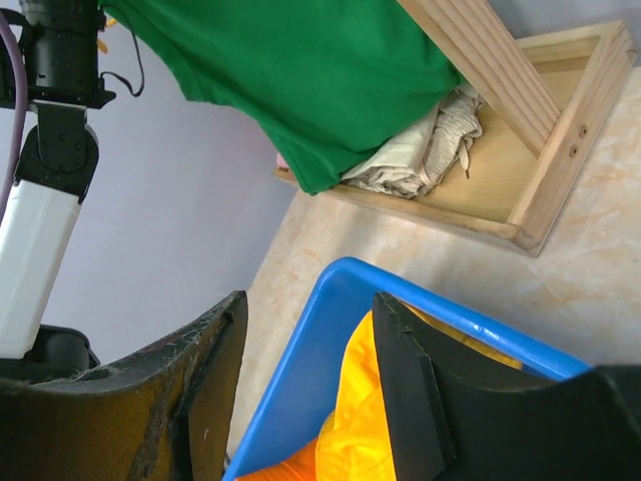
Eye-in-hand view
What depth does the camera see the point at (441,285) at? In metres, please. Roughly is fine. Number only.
0.47
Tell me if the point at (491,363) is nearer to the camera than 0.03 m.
No.
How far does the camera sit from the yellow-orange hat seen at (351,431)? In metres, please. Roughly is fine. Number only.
0.33
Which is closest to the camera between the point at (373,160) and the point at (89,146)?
point at (89,146)
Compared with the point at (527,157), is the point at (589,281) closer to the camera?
Yes.
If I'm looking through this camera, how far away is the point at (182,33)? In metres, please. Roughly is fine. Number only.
0.39
